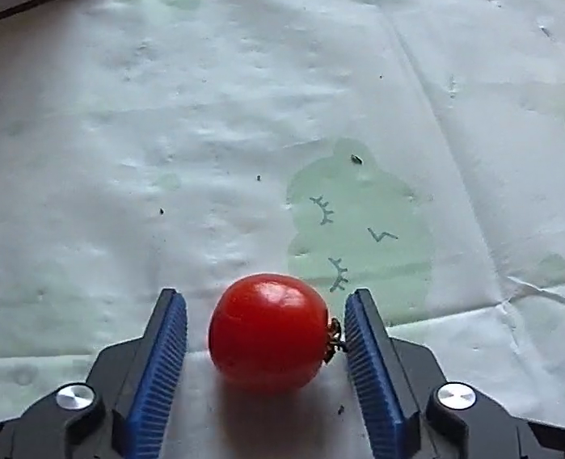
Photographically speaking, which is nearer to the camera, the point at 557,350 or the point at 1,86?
the point at 557,350

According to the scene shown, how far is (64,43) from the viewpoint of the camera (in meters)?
0.187

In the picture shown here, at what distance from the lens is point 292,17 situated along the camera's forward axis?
202 millimetres

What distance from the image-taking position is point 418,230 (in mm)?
149

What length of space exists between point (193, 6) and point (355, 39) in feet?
0.242

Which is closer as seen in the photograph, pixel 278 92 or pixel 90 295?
pixel 90 295

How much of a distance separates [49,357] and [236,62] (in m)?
0.126

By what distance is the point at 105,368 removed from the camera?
0.092m

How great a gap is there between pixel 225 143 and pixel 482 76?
113 mm

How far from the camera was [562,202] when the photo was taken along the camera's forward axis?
157mm

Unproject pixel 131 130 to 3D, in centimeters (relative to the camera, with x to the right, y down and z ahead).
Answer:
(-5.2, -3.3, 16.2)

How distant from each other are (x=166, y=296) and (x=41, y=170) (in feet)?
0.234

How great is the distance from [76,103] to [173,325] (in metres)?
0.102

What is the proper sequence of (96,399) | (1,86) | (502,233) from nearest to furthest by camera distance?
(96,399) → (502,233) → (1,86)

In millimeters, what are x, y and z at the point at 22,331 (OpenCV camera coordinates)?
(-71, 30, 122)

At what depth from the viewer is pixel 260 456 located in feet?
0.366

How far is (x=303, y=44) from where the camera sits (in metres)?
0.191

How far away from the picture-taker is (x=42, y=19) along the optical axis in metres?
0.196

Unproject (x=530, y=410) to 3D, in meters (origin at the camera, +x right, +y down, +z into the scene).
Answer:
(0.069, 0.052, 0.119)

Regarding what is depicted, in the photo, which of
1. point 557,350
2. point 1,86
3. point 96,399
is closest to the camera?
point 96,399

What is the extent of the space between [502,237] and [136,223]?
114mm

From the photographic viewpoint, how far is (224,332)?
0.110m

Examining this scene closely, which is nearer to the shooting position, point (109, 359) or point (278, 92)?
point (109, 359)
